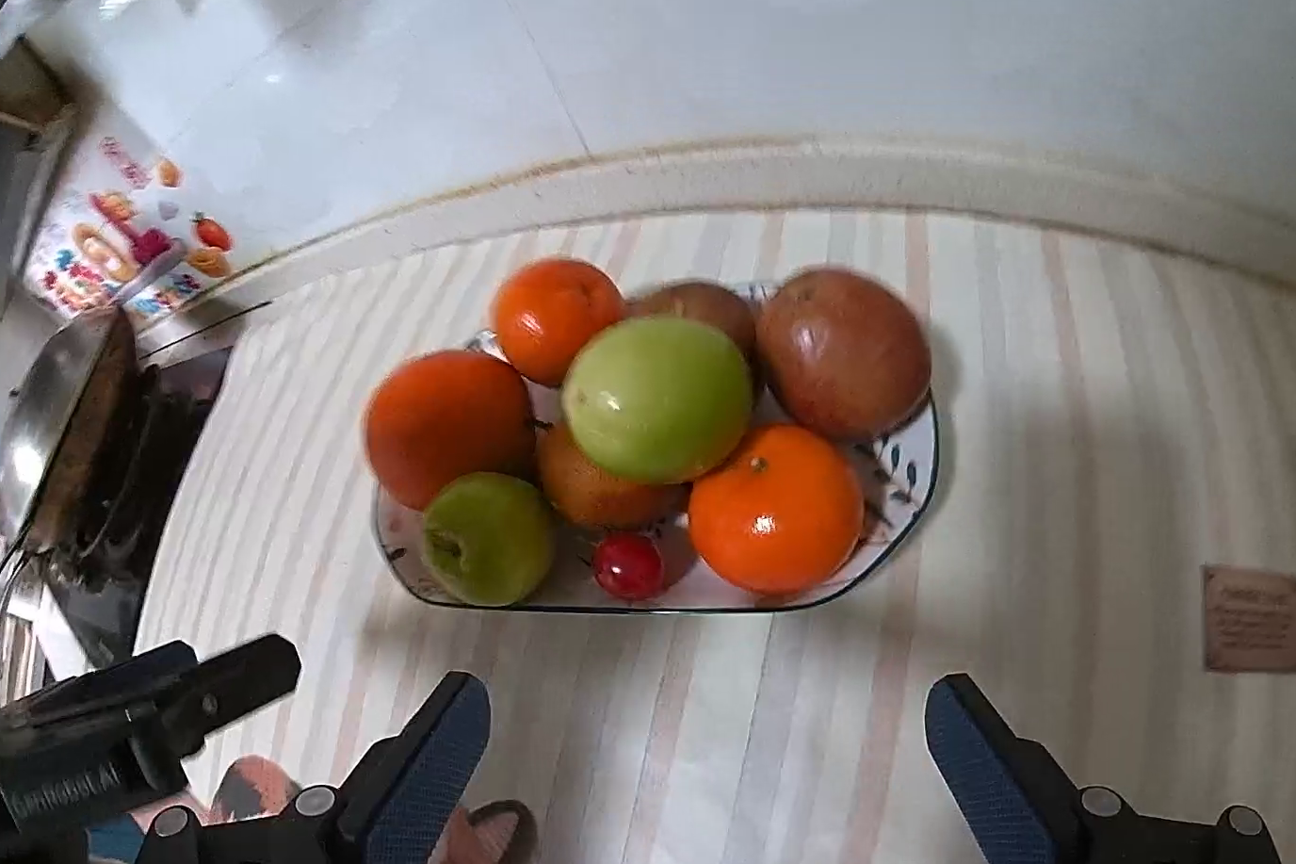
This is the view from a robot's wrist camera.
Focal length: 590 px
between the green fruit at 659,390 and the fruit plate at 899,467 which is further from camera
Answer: The fruit plate is the farther one.
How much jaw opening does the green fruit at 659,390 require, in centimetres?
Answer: That'd be about 6.0 centimetres.
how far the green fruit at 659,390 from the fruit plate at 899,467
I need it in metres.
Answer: It comes to 0.108 metres.
